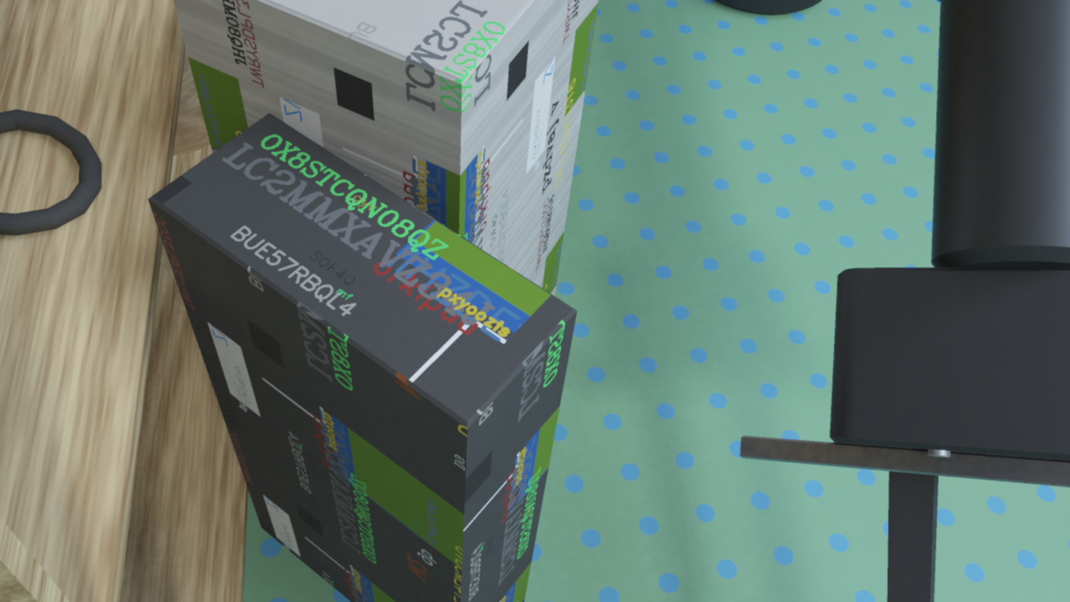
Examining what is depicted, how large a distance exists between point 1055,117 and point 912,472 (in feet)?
0.294

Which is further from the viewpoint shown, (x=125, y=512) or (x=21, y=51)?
(x=21, y=51)

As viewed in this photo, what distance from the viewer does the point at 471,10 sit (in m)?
0.223

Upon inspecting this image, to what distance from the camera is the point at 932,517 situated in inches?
9.69

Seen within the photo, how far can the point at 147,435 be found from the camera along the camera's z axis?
1.271 ft

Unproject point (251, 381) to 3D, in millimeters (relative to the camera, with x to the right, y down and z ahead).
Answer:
(-75, 21, 268)

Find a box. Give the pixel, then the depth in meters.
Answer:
(368,370), 0.213 meters

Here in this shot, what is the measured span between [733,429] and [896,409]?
0.171 metres

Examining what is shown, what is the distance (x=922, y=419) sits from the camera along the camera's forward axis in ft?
0.794

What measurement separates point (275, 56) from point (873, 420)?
0.167 metres

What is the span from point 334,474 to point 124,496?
0.067 metres

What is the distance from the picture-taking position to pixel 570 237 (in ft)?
1.541

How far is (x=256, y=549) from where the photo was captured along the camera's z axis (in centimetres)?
36.9

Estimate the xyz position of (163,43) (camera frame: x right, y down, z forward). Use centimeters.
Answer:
(-11.2, -7.7, 30.3)

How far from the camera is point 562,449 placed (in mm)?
403

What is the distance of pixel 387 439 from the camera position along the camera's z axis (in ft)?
0.762

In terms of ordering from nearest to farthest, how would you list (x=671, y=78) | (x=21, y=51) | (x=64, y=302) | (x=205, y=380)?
(x=64, y=302) → (x=21, y=51) → (x=205, y=380) → (x=671, y=78)

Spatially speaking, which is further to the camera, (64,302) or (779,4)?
(779,4)
